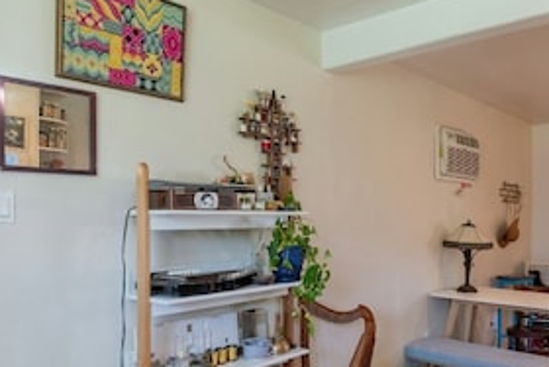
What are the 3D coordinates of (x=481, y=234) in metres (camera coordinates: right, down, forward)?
(1.82, 0.45, 4.18)

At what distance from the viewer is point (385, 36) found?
8.95 feet

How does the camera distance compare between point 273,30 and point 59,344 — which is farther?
point 273,30

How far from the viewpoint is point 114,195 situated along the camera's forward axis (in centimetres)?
222

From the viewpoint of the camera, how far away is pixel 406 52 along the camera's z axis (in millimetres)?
2672

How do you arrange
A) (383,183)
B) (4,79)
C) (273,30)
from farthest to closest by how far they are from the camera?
1. (383,183)
2. (273,30)
3. (4,79)

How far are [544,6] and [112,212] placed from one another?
6.57 feet

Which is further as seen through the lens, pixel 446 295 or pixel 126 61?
pixel 446 295

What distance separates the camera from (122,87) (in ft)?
7.37

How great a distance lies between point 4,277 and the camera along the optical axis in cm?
195

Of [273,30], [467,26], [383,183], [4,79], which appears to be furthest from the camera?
[383,183]

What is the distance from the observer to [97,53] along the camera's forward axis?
219 centimetres

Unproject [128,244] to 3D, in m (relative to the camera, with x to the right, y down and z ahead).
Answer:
(-0.58, 0.26, 2.23)

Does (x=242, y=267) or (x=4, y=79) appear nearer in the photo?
(x=4, y=79)

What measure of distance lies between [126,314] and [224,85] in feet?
3.77

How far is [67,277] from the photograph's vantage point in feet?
6.83

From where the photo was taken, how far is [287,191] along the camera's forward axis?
107 inches

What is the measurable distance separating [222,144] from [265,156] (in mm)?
253

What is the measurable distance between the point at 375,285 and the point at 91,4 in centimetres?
223

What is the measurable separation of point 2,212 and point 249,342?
113cm

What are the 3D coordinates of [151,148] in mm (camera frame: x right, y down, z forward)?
(-496, -140, 2333)

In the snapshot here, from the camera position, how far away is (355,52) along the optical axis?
2.88 meters

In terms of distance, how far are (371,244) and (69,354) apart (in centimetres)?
188
